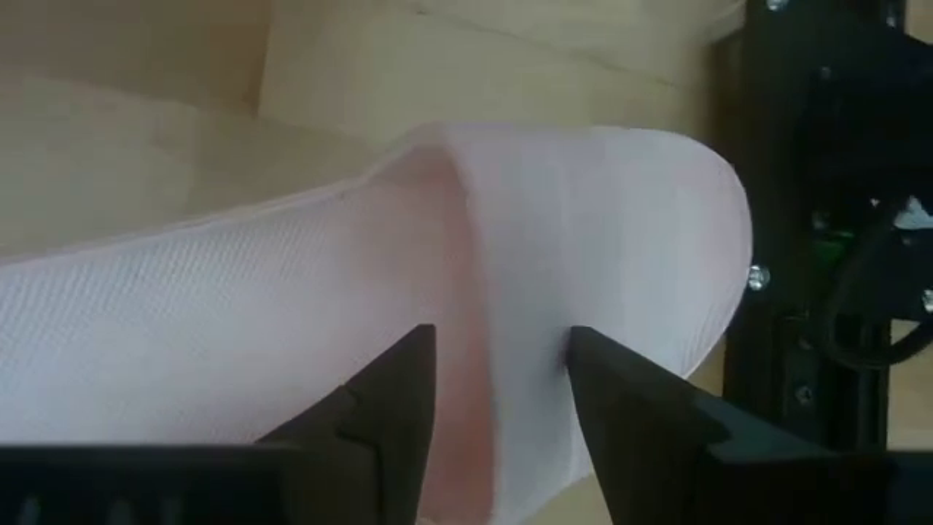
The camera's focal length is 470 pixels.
**Question:** How far left/right, up/down and in/out from the fingertips is the pink slide? I need it in cm. Roughly is fine. Just the number. Count left and up and forward as positive.
**Answer:** (0, 2, 1)

